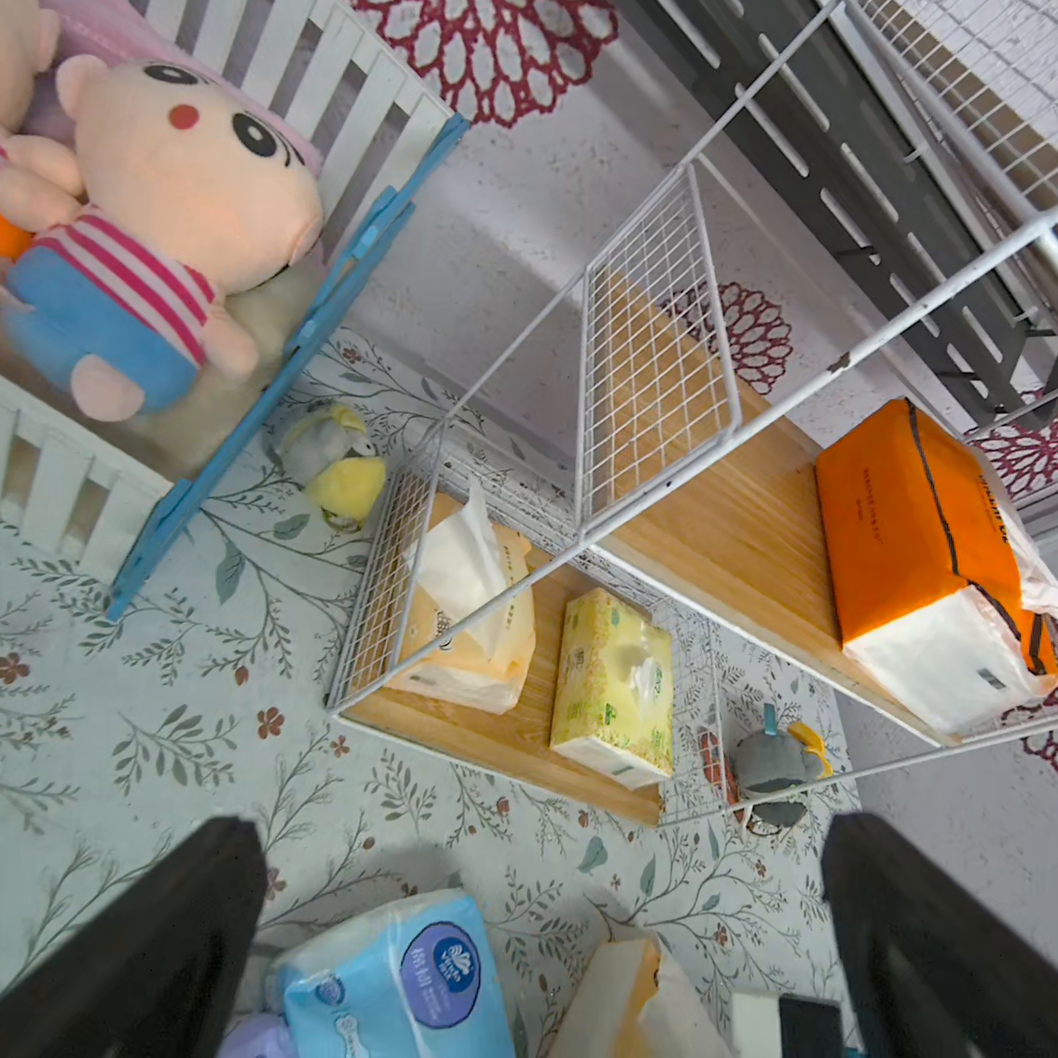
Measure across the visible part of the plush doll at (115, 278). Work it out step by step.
Actual size ≈ 15.6 cm
Edge pixels: (50, 380), (233, 97)
Size in pixels = √((233 - 50)² + (380 - 97)²) = 337 px
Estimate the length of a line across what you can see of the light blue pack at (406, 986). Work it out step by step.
Actual size ≈ 11.2 cm
Edge pixels: (283, 1013), (495, 968)
Size in pixels = √((495 - 283)² + (1013 - 968)²) = 217 px
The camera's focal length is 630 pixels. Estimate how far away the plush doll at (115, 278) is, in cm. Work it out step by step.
Distance from the camera = focal length × actual size / size in pixels = 630 × 15.6 / 337 = 29.2 cm
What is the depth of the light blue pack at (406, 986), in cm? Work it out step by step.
Distance from the camera = focal length × actual size / size in pixels = 630 × 11.2 / 217 = 32.5 cm
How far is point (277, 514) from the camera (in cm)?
43.5
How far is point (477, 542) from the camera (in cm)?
40.2
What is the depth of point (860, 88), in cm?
41.0
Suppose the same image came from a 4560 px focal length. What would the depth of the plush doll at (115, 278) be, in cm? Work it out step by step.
Distance from the camera = focal length × actual size / size in pixels = 4560 × 15.6 / 337 = 211.1 cm
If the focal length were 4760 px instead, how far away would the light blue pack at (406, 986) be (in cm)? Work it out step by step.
Distance from the camera = focal length × actual size / size in pixels = 4760 × 11.2 / 217 = 245.7 cm
